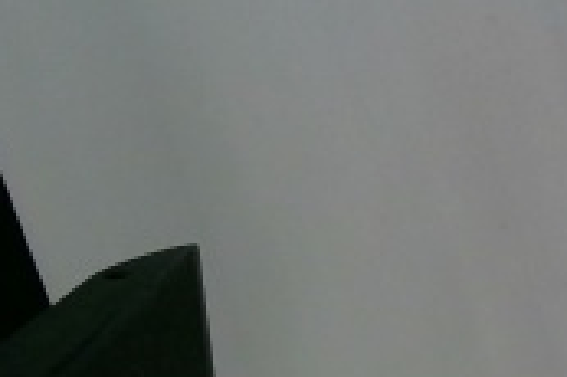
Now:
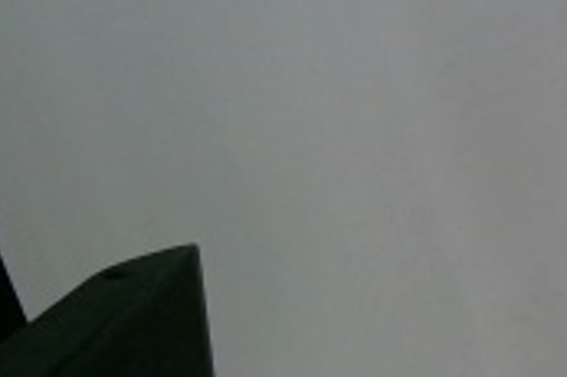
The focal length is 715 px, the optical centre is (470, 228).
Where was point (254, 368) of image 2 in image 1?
[280, 337]
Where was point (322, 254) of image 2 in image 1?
[355, 215]
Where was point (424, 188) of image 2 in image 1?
[463, 146]
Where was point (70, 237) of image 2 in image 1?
[88, 194]
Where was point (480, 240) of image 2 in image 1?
[521, 203]
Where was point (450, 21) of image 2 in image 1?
out of view
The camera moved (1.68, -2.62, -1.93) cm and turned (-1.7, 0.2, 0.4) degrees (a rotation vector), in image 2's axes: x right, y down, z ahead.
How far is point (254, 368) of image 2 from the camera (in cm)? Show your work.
Match in image 1: (280, 337)
Lens distortion: small
Corrected for the turn = (280, 337) rotated by (1.7, -0.2, -0.4) degrees = (279, 317)
Shift in y = 317 - 368 = -51 px
Pixels from centre = 317 - 228 = 89 px
Depth = (focal length * move down - pixels from centre * move ahead) / shift = (715 * (-2.62) - 89 * (-1.93)) / (-51) = (-1873.3 - (-171.77)) / (-51) = -1701.53 / (-51) = 33.4 cm
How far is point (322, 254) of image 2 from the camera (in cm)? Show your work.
Match in image 1: (355, 215)
Lens distortion: small
Corrected for the turn = (355, 215) rotated by (1.7, -0.2, -0.4) degrees = (352, 195)
Shift in y = 195 - 254 = -59 px
Pixels from centre = 195 - 228 = -33 px
Depth = (focal length * move down - pixels from centre * move ahead) / shift = (715 * (-2.62) - (-33) * (-1.93)) / (-59) = (-1873.3 - 63.69) / (-59) = -1936.99 / (-59) = 32.8 cm
